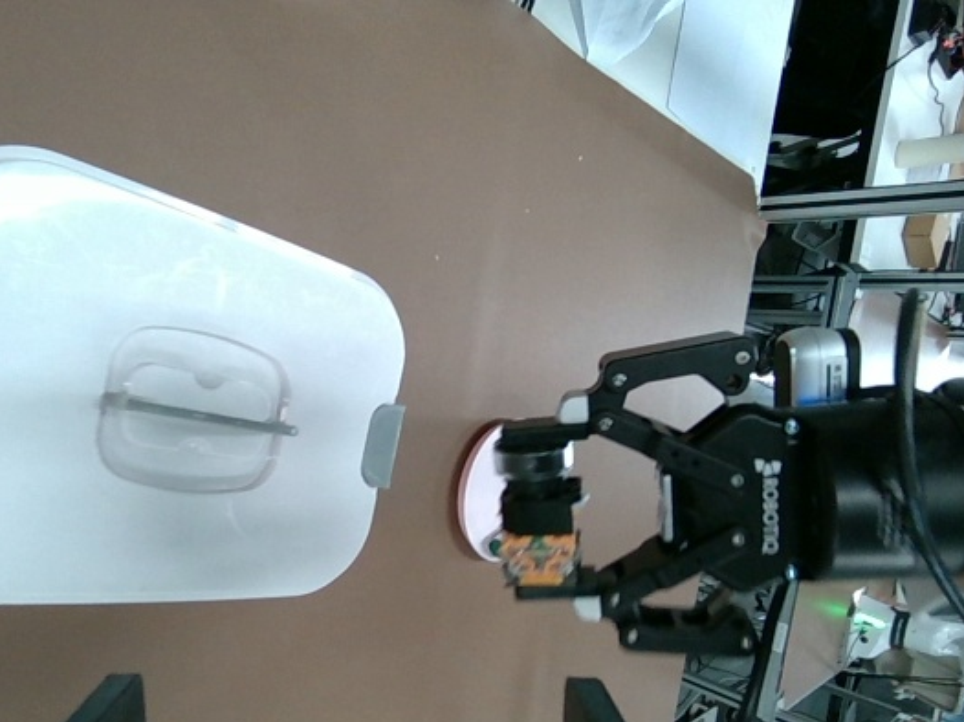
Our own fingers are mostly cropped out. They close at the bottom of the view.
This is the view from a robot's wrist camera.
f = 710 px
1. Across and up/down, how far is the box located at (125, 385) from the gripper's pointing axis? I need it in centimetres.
Left by 14.4 centimetres and up by 7.6 centimetres.
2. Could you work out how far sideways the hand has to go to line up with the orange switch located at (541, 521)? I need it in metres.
Right by 0.077 metres.
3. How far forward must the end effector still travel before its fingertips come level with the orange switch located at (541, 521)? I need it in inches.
6.8 inches.
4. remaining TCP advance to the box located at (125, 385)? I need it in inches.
9.5 inches.
